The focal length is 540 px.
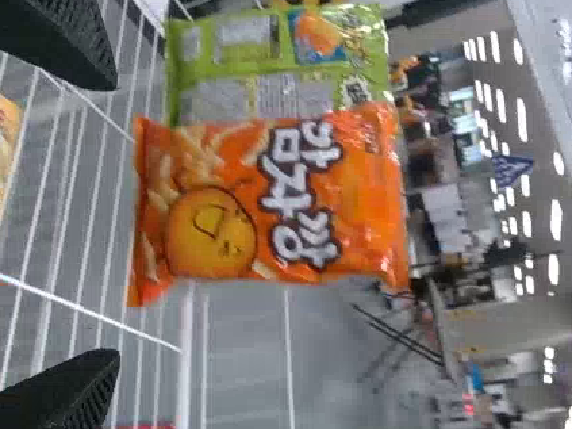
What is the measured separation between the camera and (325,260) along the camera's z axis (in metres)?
0.410

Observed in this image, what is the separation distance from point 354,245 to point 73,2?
1.001ft

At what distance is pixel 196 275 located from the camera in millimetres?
417

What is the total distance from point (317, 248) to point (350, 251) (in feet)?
0.085

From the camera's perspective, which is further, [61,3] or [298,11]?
[298,11]

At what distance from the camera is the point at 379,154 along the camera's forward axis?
0.432 metres

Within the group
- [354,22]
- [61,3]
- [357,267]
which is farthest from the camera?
[354,22]

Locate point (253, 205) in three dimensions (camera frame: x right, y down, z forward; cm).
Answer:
(-2.5, -0.7, 42.2)

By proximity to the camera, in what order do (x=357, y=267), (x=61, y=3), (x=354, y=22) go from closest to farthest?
1. (x=61, y=3)
2. (x=357, y=267)
3. (x=354, y=22)

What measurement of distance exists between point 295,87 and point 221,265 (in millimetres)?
186

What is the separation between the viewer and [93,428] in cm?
14.6

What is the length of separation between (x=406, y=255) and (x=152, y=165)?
220 mm

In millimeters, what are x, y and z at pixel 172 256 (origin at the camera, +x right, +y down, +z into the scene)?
(-87, 33, 422)

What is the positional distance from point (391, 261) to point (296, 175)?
0.101 metres

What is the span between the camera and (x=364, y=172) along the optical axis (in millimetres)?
426

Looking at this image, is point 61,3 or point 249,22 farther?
point 249,22

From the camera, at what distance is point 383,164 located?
0.433 metres

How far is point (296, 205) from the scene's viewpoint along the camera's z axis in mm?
417

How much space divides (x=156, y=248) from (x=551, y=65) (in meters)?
0.357

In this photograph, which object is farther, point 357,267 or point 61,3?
point 357,267

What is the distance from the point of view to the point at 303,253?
41.2cm

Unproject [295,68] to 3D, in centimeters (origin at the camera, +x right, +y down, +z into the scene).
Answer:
(1.0, -13.7, 50.2)

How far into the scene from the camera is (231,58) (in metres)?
0.519
